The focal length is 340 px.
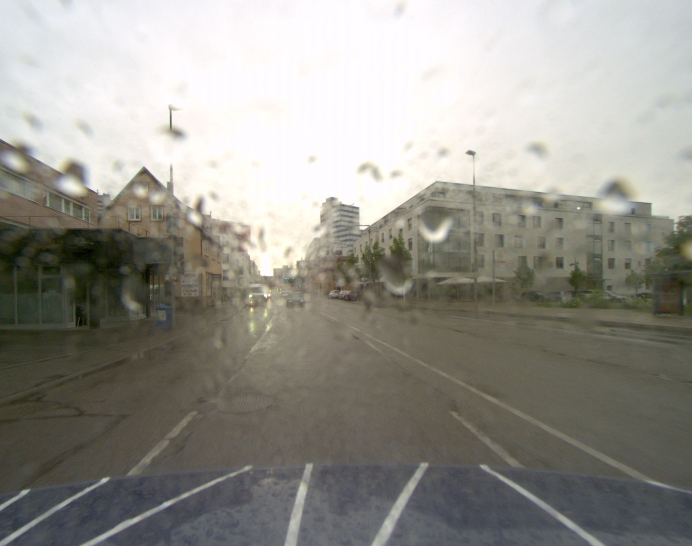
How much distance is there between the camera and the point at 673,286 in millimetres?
20678

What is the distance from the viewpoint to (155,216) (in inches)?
1166

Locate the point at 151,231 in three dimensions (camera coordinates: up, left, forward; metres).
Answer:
(3.68, 17.57, 29.07)

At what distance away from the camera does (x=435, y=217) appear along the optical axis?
46.8 metres

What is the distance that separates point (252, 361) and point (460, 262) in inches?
1842

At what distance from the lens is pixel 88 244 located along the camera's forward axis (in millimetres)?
13512

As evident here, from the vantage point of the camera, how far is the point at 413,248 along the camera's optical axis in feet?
169

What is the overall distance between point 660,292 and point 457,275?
27396 millimetres

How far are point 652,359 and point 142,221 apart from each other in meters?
33.1

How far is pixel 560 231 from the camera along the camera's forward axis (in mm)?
56284

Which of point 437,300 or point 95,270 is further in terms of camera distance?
point 437,300

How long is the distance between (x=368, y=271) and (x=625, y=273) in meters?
42.7

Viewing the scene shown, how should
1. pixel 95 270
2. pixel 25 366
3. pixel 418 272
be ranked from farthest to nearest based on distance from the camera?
pixel 418 272 > pixel 95 270 > pixel 25 366

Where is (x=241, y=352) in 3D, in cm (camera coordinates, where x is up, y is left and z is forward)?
(-233, 309, 955)

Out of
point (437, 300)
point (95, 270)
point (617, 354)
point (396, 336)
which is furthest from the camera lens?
point (437, 300)

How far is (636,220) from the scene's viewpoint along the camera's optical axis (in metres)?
63.8

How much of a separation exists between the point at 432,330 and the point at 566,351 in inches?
209

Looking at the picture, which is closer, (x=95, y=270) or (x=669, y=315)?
(x=95, y=270)

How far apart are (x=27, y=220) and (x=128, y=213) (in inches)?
447

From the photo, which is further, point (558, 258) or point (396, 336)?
point (558, 258)

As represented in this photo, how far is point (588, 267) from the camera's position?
5844 centimetres

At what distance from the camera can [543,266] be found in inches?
2151

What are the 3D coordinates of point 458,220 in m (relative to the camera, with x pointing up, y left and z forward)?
(7.41, -15.76, 51.40)
